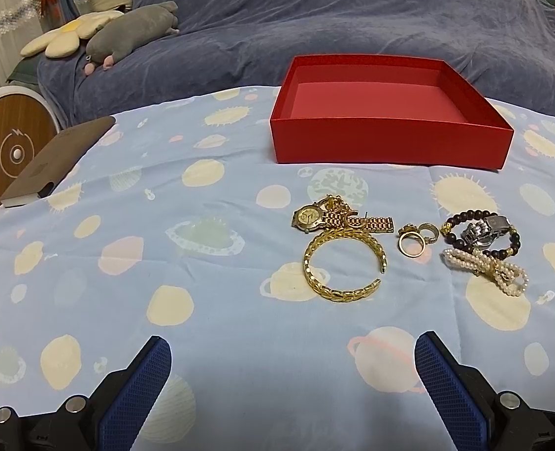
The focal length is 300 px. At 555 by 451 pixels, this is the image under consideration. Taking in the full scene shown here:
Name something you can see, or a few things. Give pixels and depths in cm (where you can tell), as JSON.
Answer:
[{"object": "pearl bracelet", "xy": [485, 264]}, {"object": "open red box", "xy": [389, 130], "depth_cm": 25.3}, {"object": "blue cover", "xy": [342, 6], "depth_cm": 94.1}, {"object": "gold watch", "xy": [333, 218], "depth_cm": 23.1}, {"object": "silver watch", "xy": [482, 232], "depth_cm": 19.5}, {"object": "gold bangle", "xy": [345, 262]}]

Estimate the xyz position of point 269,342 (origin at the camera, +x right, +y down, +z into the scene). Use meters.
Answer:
(-0.005, 0.069, 0.172)

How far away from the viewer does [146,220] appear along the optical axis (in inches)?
10.53

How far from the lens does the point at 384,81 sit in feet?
1.415

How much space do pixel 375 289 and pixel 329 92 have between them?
330 mm

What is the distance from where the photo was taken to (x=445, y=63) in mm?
372

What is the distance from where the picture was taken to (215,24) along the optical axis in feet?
3.447

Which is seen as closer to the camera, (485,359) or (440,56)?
(485,359)

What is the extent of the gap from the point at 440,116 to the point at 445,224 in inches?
8.30

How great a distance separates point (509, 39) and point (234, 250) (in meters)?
1.262

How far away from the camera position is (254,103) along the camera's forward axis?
0.420m

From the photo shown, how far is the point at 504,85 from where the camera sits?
26.52 inches

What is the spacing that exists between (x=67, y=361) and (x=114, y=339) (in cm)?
4.9

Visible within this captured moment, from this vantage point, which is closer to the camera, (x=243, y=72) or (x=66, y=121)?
(x=243, y=72)

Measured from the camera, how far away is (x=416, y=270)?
193 mm

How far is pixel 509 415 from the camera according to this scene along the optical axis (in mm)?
50

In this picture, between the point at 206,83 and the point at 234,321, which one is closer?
the point at 234,321

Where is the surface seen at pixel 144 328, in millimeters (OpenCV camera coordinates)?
(-93, 68, 188)
